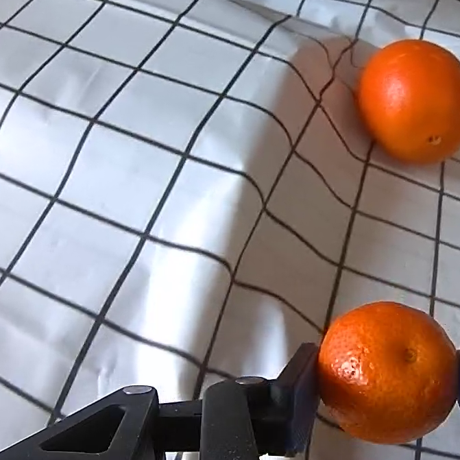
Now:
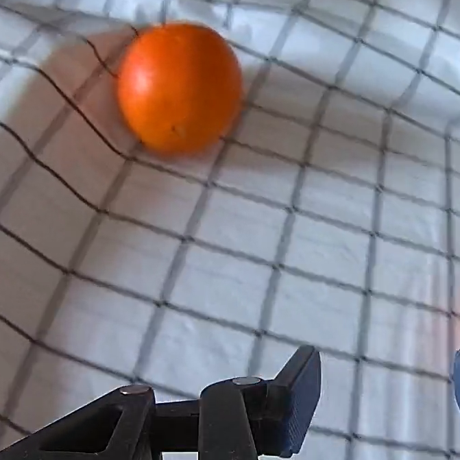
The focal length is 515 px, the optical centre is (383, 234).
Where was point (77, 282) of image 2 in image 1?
[348, 275]
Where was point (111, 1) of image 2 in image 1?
[303, 8]
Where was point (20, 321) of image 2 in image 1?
[307, 311]
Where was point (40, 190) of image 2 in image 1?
[305, 184]
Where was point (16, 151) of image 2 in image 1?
[284, 142]
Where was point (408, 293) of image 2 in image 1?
out of view
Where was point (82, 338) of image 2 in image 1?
hidden
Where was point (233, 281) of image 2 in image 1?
out of view
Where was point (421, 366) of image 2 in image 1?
out of view
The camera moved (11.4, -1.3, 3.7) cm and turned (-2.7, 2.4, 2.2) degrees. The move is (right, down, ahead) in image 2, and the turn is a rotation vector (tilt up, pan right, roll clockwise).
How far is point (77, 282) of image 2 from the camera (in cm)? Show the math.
Match in image 1: (348, 275)
Lens distortion: too large to triangulate
Estimated depth ≈ 20.3 cm
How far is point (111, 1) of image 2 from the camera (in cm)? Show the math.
Match in image 1: (303, 8)
Lens distortion: too large to triangulate
Estimated depth ≈ 30.2 cm
